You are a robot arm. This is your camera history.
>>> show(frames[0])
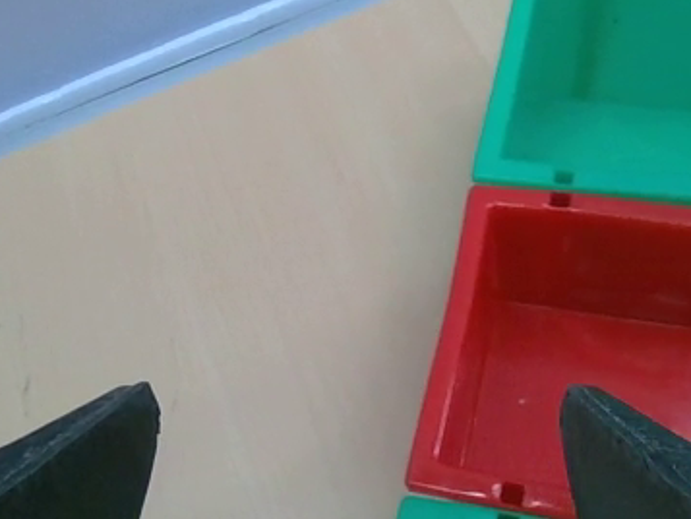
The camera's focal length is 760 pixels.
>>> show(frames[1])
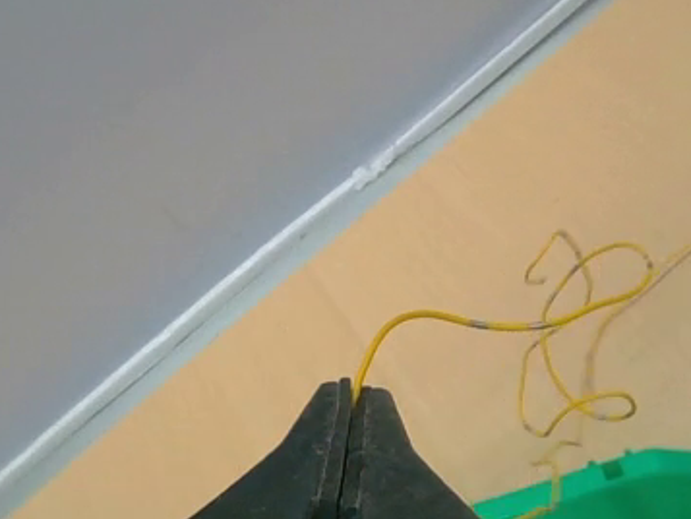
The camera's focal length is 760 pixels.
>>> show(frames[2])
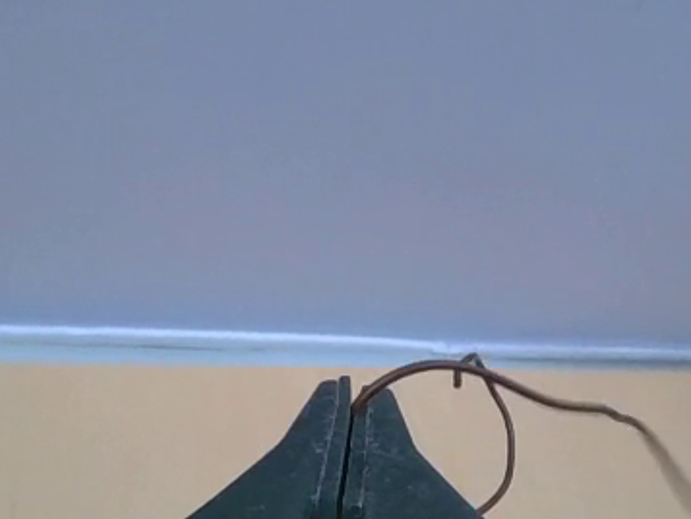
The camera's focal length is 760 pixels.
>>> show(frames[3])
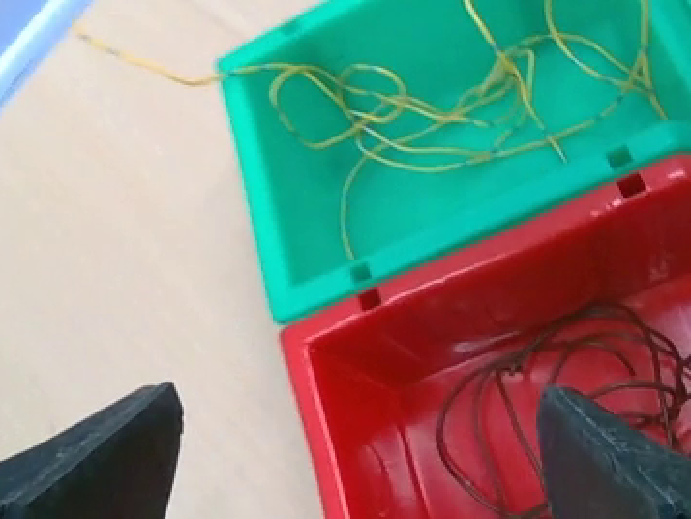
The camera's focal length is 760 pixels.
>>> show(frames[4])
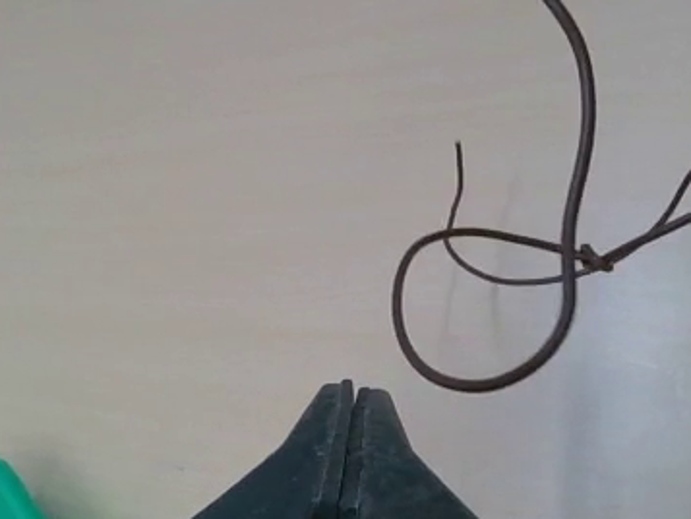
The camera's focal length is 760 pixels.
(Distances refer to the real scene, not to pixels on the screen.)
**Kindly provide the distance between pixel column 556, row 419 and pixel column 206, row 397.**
14.8 centimetres

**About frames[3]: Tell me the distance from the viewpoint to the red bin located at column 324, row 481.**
23.0 centimetres

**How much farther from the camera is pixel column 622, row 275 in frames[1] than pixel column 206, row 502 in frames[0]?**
5.9 centimetres

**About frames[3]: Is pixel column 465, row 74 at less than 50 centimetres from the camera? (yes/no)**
yes

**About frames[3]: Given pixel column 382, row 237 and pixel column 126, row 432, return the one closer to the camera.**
pixel column 126, row 432

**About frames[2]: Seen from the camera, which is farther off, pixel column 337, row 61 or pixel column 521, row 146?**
pixel column 521, row 146

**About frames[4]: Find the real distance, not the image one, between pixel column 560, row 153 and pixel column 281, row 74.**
15.7 centimetres

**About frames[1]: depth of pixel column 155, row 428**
48.7 centimetres

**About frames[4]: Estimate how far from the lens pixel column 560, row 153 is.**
29.5 centimetres

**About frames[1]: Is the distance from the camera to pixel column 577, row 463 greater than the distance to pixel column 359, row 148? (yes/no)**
no

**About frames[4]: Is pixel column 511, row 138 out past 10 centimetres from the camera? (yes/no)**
yes

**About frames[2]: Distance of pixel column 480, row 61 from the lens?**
50.5 centimetres

